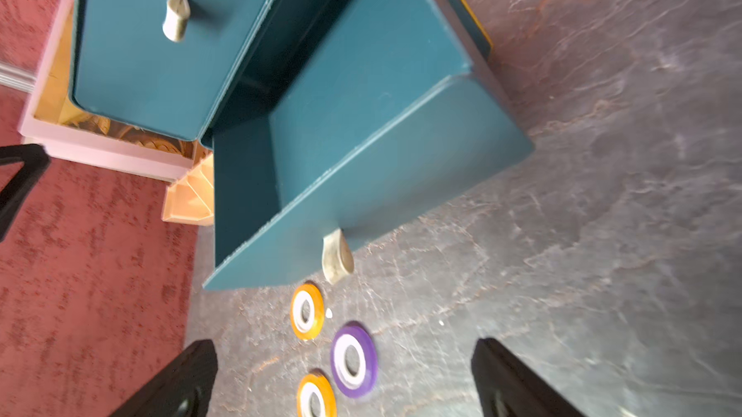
Where does the purple roll at 354,384 lie vertically with respect to the gripper's line of approach, according to the wrist camera? Answer in inches.

Roughly 6.2 in down.

Would you say the purple roll at 354,384 is left or right of the gripper?

Right, I think.

please estimate depth for the purple roll at 354,384
Answer in inches.

Estimated at 9.6 in.

